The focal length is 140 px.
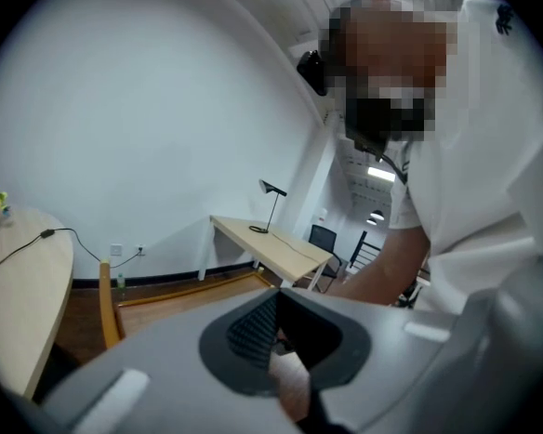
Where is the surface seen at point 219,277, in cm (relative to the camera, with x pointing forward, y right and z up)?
(144.6, -58.0, -68.4)

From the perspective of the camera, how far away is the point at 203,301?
41.1 cm

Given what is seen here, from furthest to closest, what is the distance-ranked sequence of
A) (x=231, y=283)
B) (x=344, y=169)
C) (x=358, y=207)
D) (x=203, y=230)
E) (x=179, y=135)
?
(x=358, y=207) > (x=344, y=169) > (x=203, y=230) > (x=179, y=135) > (x=231, y=283)

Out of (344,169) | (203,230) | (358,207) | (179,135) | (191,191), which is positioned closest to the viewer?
(179,135)

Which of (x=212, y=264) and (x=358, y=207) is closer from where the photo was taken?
(x=212, y=264)

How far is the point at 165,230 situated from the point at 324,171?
2.328 metres

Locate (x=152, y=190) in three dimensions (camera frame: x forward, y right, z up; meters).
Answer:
(0.780, -0.812, 0.184)

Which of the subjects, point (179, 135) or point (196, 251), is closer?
point (179, 135)

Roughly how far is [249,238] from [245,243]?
0.339 feet

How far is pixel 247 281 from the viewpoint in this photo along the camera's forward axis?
25.18 inches

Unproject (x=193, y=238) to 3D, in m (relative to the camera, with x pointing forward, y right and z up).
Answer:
(1.143, -0.693, -0.190)

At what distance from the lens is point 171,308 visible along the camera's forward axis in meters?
0.323

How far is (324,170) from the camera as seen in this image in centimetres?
222.1

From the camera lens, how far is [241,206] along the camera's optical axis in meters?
1.453

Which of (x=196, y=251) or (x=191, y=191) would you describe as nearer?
(x=191, y=191)

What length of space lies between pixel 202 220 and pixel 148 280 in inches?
27.88

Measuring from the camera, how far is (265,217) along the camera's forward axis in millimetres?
1819

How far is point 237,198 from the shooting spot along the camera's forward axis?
137.5cm

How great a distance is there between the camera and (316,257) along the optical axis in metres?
1.127

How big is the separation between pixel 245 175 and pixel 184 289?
4.053 ft

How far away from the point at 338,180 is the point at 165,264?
168.77 inches

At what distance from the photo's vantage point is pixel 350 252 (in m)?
5.553

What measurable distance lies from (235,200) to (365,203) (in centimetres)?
594.3
